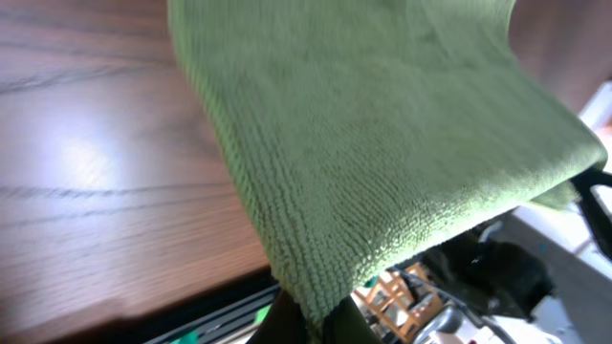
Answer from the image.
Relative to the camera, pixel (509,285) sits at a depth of 36.0 cm.
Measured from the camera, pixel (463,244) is 41.0 cm away.
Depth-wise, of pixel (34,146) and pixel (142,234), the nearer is pixel (34,146).
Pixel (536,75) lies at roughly 42.7 cm from the camera.
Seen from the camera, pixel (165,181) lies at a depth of 18.8 cm.
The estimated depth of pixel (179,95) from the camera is 16.3 cm.
